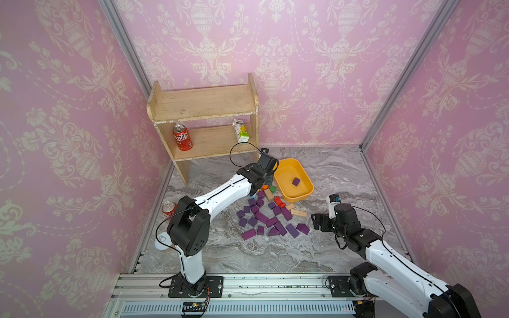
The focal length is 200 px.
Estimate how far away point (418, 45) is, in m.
0.807
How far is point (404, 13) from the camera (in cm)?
72.7
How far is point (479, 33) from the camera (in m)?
0.617
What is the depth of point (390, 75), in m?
0.911
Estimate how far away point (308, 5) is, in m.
0.718
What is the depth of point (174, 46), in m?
0.823
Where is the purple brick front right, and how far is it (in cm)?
(294, 232), 88.7 cm
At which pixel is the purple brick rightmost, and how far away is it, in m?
(303, 228), 0.880 m
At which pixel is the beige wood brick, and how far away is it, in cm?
(269, 194), 98.9 cm
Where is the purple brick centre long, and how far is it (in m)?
(261, 217), 0.924 m
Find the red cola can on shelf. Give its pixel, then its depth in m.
(181, 135), 0.839 m
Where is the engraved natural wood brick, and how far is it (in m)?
(293, 212), 0.941 m
